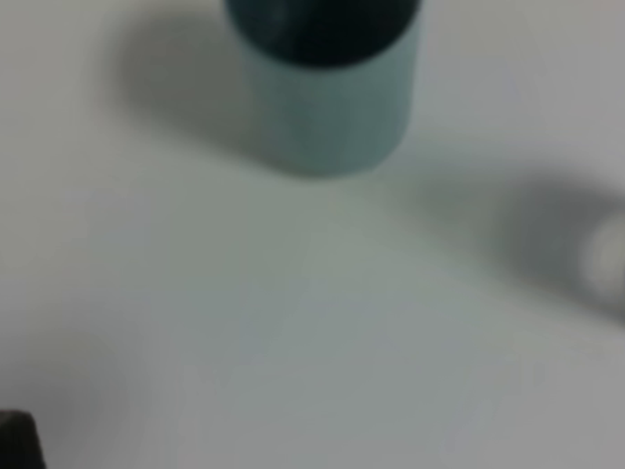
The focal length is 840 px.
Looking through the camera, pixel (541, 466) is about 31.6 cm away.
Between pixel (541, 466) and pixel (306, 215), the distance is 13.9 cm.
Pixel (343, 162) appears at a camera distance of 35.9 cm.
